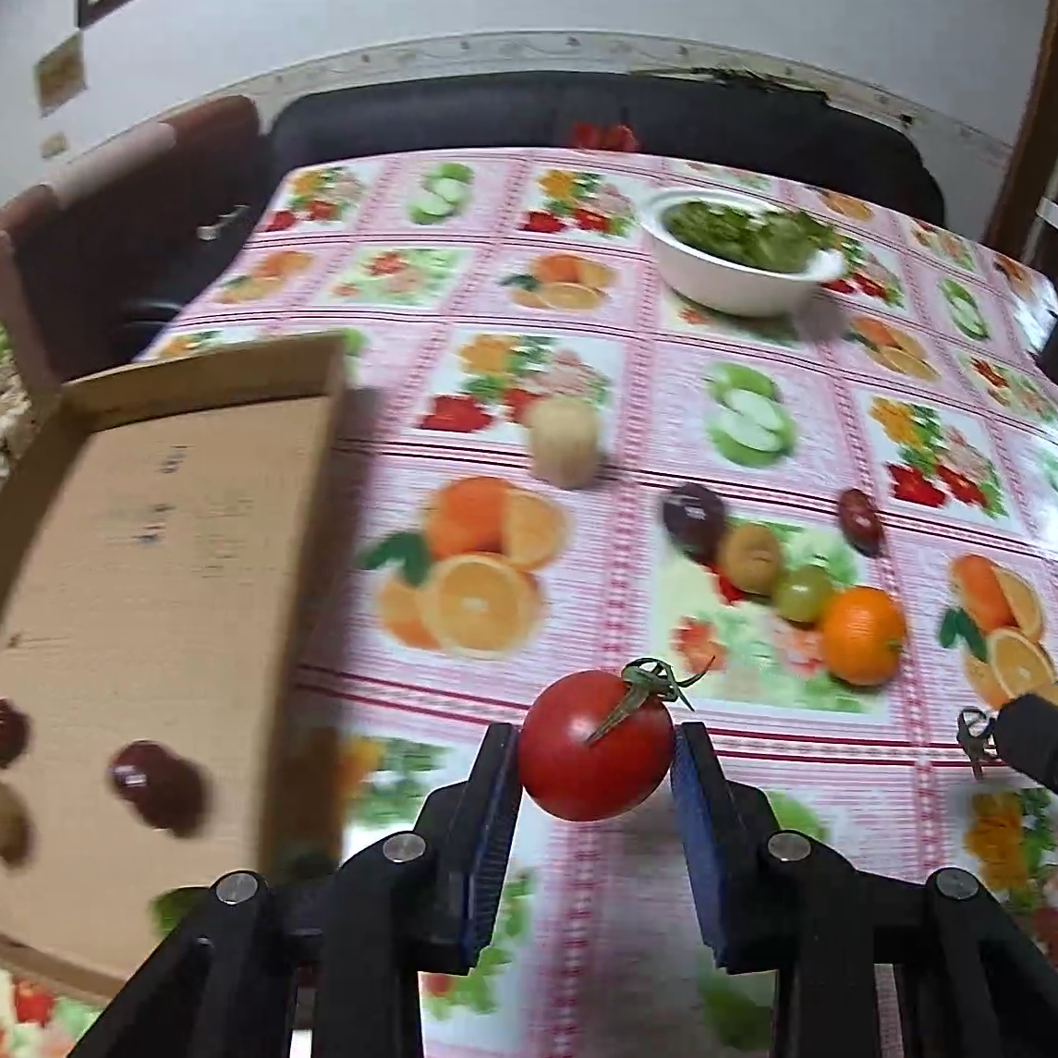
Query: Which one is closer to the lens, the red tomato or the pale fruit at column 564, row 440, in this image? Answer in JSON.
Result: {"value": "red tomato"}
Query: Would the brown fruit at column 750, row 555 make it through a 1 centimetre-wide passage? Answer in JSON.
Result: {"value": false}
Query: How far is it from the brown fruit at column 750, row 555 over to the open cardboard box at column 162, row 588 (centimeters)? Answer in JSON.
Result: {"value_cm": 24.3}
Query: I'd like to know the width of the pale fruit at column 564, row 440. (in centimeters) Answer in JSON.
Result: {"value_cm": 3.2}
Query: Is the breadth of the dark plum smaller than 6 centimetres? Answer in JSON.
Result: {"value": true}
